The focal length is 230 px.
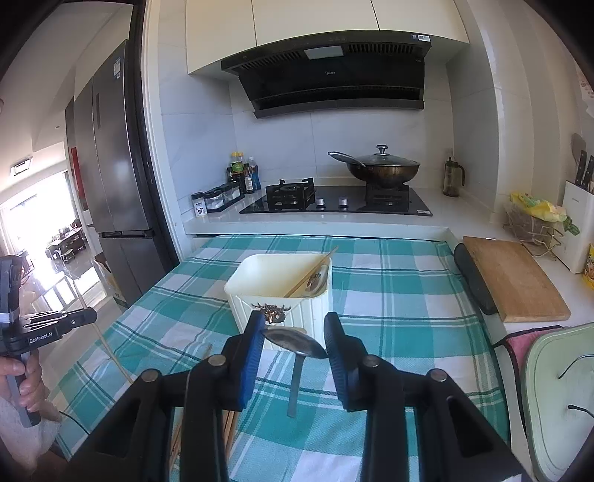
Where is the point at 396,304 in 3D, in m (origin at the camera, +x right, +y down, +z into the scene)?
(0.215, 0.100, 0.433)

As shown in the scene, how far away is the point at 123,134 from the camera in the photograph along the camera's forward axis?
28.20 inches

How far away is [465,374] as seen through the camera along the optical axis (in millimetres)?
250

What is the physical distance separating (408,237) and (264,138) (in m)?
0.982

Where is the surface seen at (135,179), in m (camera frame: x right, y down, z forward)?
(-0.717, -0.353, 0.814)

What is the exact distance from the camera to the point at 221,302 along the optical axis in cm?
51.1

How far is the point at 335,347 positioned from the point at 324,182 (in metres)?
1.224

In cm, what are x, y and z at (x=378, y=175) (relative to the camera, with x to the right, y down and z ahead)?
(31.9, -30.0, 76.9)

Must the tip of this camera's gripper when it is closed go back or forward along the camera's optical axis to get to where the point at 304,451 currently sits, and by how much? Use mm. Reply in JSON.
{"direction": "forward", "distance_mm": 84}

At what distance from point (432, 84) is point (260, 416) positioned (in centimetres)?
144.3

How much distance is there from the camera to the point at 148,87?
57.4 cm

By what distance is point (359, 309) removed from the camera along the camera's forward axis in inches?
17.34

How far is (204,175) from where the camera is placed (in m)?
1.027

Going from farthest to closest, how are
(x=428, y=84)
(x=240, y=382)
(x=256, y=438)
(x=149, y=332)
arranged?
(x=428, y=84)
(x=149, y=332)
(x=256, y=438)
(x=240, y=382)

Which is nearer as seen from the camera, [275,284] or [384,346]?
[384,346]

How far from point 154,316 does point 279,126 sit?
3.719ft

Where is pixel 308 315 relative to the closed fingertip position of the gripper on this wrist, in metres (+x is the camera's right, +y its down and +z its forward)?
(0.020, 0.047, 0.187)

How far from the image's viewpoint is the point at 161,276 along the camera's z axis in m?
1.074

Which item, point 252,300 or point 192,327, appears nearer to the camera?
point 252,300

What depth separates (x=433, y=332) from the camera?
0.347 meters

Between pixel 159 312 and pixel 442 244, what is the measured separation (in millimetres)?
825

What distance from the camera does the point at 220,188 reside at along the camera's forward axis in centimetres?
100.9

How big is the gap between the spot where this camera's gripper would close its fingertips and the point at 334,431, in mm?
229

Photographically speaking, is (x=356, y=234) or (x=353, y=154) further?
(x=353, y=154)

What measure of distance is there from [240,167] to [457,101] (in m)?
1.225

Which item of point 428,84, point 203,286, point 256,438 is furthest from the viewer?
point 428,84

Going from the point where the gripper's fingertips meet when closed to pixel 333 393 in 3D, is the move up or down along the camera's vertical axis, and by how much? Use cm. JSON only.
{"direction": "down", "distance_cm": 16.5}
